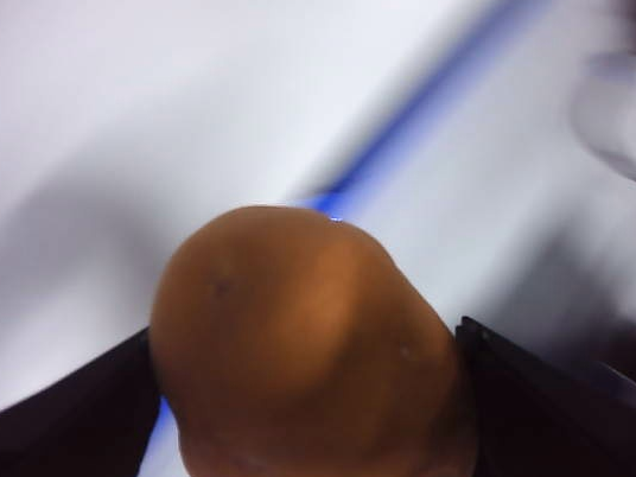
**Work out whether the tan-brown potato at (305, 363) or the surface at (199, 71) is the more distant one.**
the surface at (199, 71)

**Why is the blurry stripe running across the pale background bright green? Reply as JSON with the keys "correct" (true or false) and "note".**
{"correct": false, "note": "The stripe is blue, not green."}

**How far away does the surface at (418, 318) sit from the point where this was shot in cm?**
approximately 10.9 cm

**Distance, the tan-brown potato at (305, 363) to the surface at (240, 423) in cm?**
approximately 1.5 cm

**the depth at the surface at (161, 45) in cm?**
approximately 21.4 cm

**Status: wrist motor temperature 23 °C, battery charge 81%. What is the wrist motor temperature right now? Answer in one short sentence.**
The wrist motor temperature is 23 °C.

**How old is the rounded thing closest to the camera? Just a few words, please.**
Can't tell from the photo.

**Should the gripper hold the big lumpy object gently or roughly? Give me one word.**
Gently

